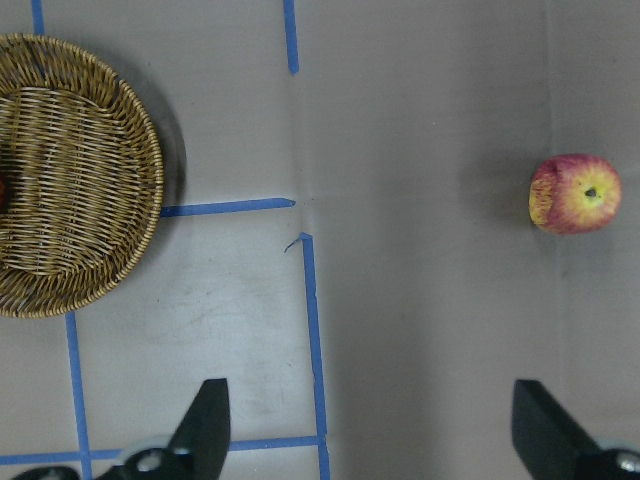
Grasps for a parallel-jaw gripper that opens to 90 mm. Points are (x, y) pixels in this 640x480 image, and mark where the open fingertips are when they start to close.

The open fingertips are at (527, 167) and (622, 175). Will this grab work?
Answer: Yes

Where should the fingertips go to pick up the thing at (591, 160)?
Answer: [[568, 143], [570, 244]]

